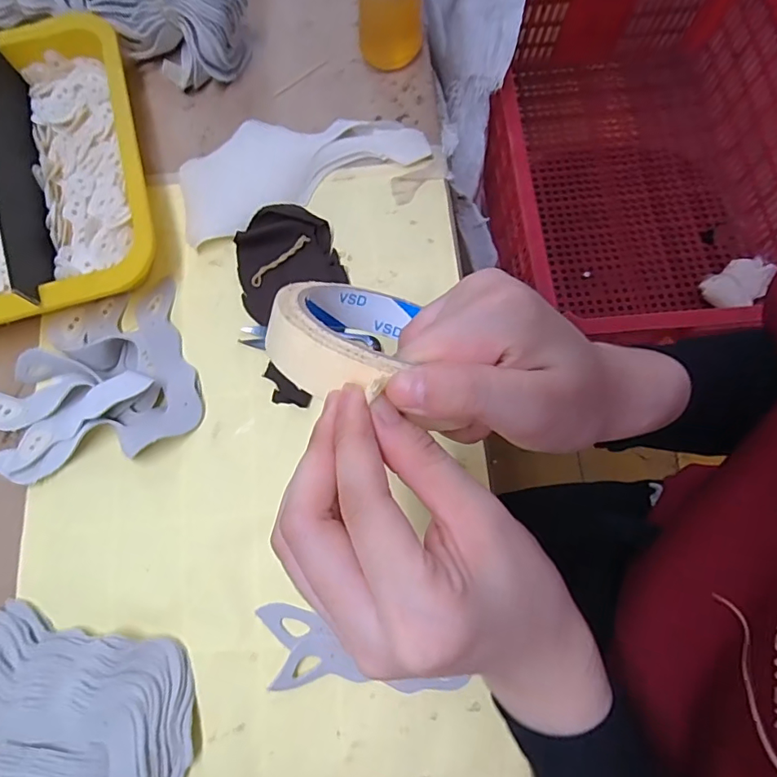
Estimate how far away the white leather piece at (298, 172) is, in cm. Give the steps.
Opposite edges: (185, 228), (423, 134)
Real size ≈ 20.5 cm
Size in pixels = sqrt((423 - 185)^2 + (228 - 134)^2) = 256 px
Focal length ≈ 510 px
Distance from the camera = focal length * real size / size in pixels = 510 * 20.5 / 256 = 40.8 cm
